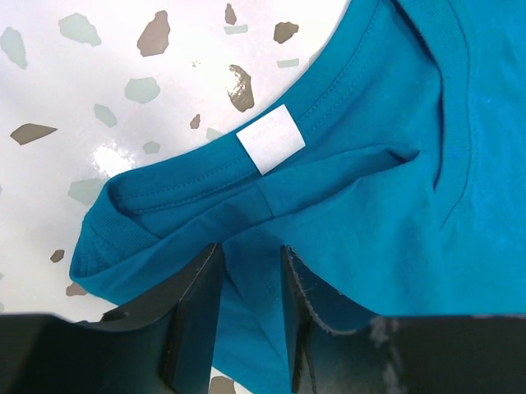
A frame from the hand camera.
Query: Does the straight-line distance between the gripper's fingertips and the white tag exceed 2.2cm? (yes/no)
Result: Yes.
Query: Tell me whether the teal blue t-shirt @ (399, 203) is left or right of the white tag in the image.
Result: Right.
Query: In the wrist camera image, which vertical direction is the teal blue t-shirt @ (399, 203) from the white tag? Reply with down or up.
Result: Down.
